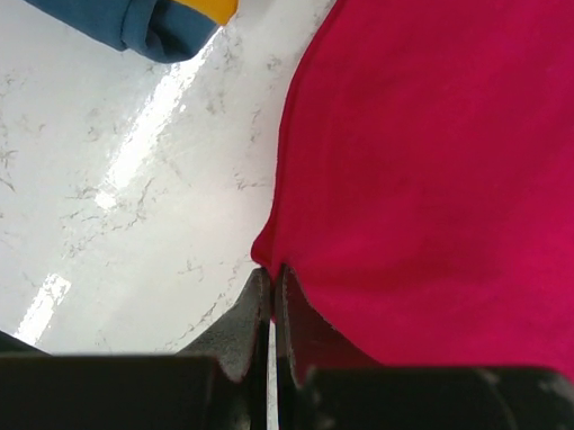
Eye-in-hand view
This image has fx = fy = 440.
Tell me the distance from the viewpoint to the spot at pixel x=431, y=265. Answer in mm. approx. 235 mm
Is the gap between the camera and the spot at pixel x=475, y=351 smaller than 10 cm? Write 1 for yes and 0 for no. 0
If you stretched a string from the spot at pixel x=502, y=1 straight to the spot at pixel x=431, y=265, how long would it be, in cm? approx. 12.8 cm
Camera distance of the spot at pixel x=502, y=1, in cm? approx. 19.3 cm
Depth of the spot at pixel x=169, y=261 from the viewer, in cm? approx. 23.3 cm
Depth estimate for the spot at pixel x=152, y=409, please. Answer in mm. approx. 31 mm
